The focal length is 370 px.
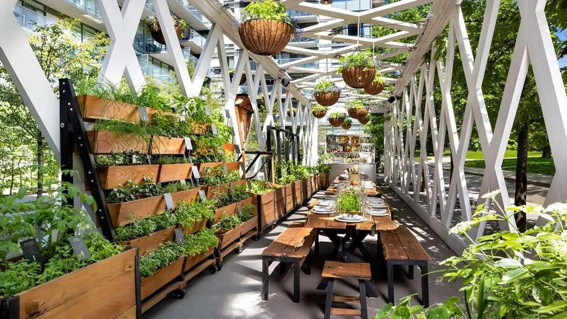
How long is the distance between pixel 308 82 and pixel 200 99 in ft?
31.4

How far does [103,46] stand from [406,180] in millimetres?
11476

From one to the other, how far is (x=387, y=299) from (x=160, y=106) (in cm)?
292

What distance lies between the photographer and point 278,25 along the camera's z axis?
4.00 metres

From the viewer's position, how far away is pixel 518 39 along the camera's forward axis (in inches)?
127

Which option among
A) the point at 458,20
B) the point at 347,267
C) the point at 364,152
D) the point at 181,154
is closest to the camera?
the point at 347,267

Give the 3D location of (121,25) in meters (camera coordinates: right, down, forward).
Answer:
(-1.56, -1.29, 3.54)

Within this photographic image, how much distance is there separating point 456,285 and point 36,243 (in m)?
3.91

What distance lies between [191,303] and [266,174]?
5.51m

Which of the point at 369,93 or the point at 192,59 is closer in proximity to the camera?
the point at 369,93

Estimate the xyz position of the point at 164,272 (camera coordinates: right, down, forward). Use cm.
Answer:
(-106, 101, 328)

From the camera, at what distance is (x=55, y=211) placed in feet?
7.08

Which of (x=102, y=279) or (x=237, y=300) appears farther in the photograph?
(x=237, y=300)

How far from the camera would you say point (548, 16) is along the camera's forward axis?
180 inches

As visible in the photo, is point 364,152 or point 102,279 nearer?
point 102,279

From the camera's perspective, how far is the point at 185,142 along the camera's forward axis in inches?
158

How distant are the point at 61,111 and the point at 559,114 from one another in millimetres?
3621

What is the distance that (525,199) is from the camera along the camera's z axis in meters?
5.39

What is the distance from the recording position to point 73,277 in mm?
2027

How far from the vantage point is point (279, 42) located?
4121 mm

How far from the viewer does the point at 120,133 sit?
2.96 metres

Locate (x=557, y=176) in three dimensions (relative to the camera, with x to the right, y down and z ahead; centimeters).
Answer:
(205, 12, 276)

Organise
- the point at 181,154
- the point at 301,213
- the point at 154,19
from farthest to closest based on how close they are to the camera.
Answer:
the point at 301,213
the point at 154,19
the point at 181,154
